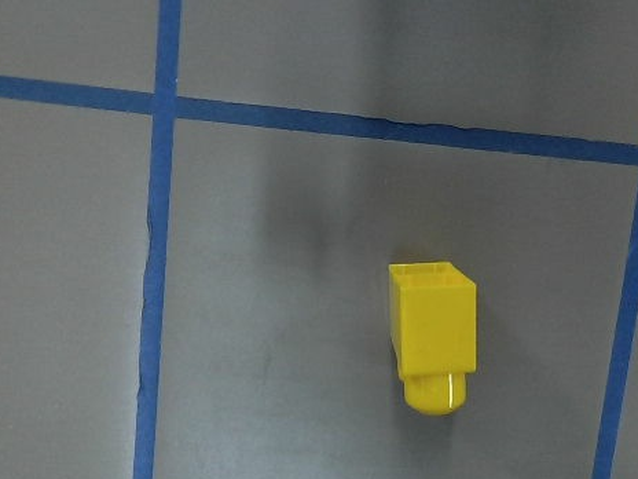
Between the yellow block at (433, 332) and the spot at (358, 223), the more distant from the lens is the spot at (358, 223).
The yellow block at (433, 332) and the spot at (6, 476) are 236 mm apart.
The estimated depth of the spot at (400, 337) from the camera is 259 mm.
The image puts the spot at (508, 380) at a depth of 317 mm.
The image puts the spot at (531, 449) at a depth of 320 mm.
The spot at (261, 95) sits 308 mm from the camera.
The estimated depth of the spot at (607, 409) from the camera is 317 mm.
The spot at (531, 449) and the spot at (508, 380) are 40 mm apart.
